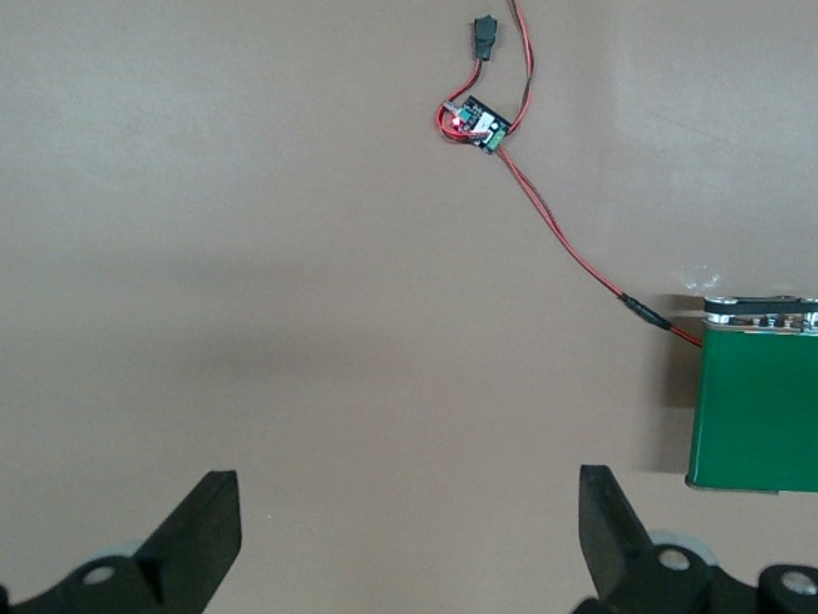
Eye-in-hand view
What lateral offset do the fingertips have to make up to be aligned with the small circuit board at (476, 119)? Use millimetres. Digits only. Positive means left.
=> -35
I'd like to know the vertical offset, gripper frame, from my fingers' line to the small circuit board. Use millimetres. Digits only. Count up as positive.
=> +164
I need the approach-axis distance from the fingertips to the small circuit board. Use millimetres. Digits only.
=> 395
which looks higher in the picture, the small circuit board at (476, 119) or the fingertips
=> the small circuit board at (476, 119)
